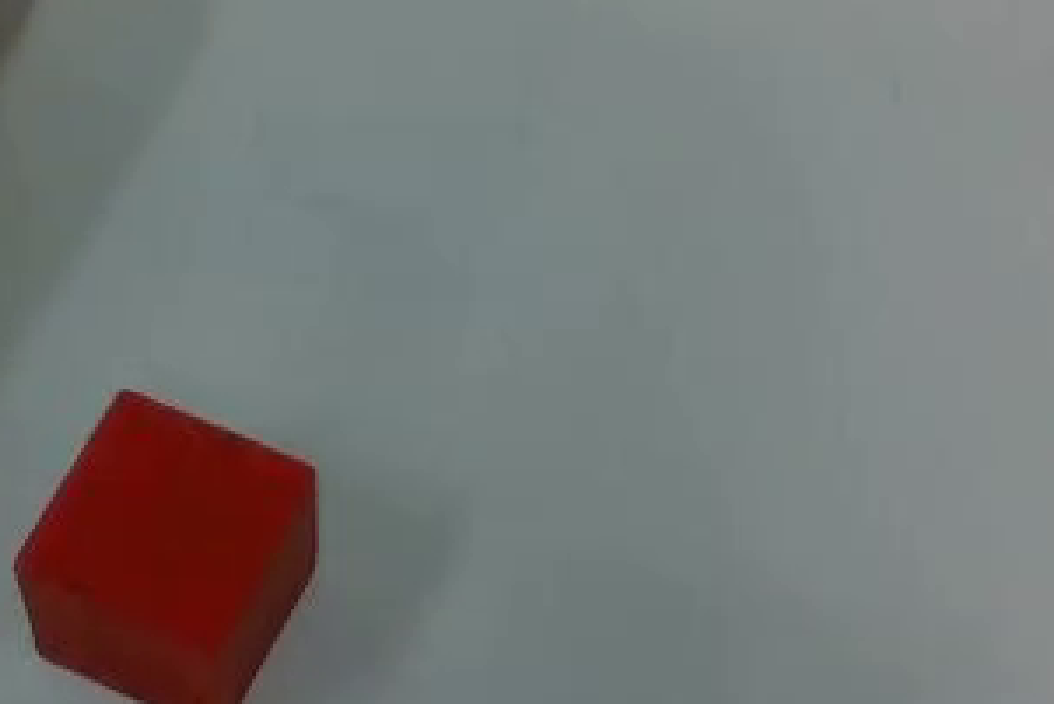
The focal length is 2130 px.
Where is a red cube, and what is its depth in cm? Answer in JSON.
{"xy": [166, 565], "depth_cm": 45.0}
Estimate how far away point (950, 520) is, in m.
0.503
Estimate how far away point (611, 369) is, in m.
0.524
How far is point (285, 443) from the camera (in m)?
0.518
